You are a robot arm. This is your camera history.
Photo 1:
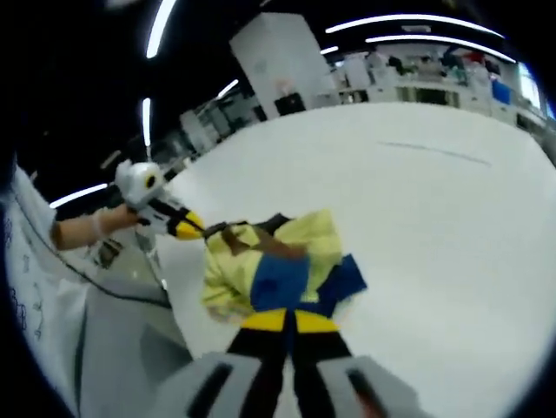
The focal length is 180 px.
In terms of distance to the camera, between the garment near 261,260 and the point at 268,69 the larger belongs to the point at 268,69.
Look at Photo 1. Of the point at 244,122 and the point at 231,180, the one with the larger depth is the point at 244,122.
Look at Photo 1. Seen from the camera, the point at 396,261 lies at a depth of 175 millimeters.
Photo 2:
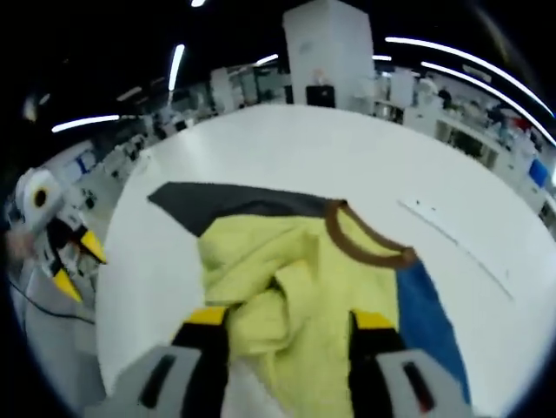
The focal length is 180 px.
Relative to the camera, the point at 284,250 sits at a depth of 174 millimeters.
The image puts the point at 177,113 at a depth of 3676 millimeters.
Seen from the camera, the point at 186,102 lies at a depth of 3698 millimeters.
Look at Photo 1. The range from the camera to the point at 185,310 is 244 millimeters.
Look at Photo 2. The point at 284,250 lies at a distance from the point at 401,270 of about 137 millimeters.
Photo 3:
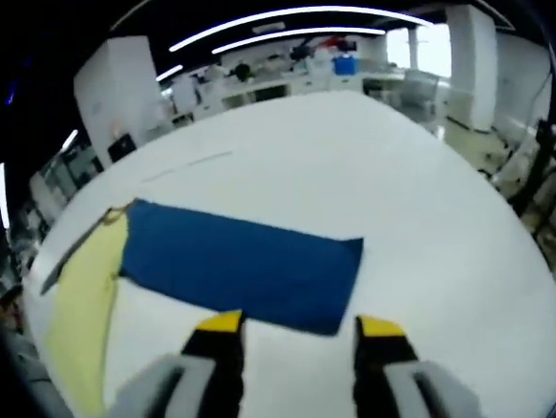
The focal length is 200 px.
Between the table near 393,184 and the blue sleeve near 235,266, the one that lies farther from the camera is the table.
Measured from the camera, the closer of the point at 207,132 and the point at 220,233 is the point at 220,233.
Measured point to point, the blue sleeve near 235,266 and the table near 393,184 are 205 millimeters apart.
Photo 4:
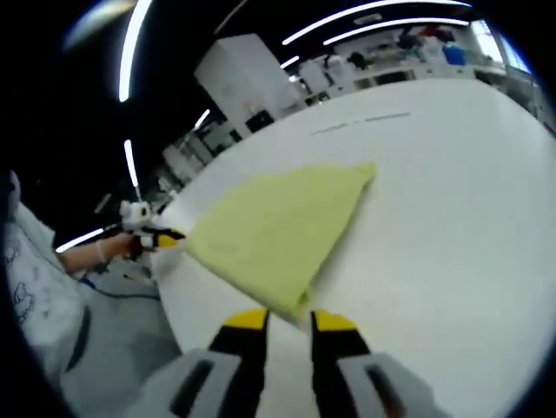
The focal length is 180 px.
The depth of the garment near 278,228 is 222 millimeters.
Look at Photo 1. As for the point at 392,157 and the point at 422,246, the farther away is the point at 392,157.
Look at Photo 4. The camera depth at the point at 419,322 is 85 millimeters.
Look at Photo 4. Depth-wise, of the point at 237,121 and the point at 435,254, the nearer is the point at 435,254.
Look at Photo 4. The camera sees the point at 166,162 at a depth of 4575 millimeters.
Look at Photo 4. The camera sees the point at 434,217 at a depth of 128 millimeters.
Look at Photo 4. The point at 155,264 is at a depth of 491 millimeters.
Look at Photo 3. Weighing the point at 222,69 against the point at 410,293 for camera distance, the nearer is the point at 410,293.
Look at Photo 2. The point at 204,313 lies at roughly 91 millimeters from the camera.
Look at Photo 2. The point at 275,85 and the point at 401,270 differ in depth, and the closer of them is the point at 401,270.
